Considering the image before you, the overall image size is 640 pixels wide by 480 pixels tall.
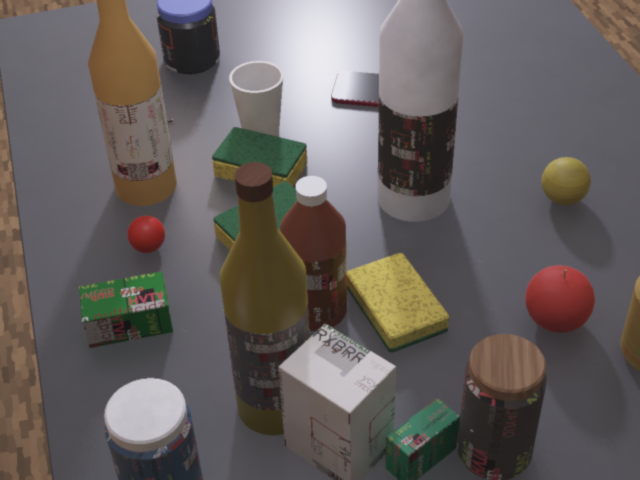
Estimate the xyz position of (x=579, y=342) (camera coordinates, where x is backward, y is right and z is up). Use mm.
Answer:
(-1082, 271, -107)

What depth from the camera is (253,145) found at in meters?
1.281

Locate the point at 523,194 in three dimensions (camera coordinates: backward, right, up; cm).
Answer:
(-125.1, 24.6, 5.5)

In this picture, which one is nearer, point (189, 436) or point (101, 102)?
point (189, 436)

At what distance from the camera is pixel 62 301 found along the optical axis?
3.754 feet

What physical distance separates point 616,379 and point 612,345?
0.045 meters

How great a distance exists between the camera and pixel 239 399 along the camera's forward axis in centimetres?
99.6

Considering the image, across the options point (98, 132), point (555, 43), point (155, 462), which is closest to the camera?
point (155, 462)

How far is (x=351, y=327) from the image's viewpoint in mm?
1105

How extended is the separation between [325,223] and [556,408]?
0.292m

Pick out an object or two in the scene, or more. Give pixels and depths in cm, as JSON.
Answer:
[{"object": "bottle", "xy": [261, 302], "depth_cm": 87.8}, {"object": "box", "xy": [422, 441], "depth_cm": 93.6}]

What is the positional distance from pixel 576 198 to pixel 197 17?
560mm

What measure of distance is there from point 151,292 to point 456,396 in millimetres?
335

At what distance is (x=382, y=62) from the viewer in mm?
1101

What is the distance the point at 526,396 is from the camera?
87.8 cm

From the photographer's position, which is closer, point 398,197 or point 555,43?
point 398,197

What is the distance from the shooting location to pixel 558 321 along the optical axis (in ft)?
3.461

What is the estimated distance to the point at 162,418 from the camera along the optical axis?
86.5 centimetres
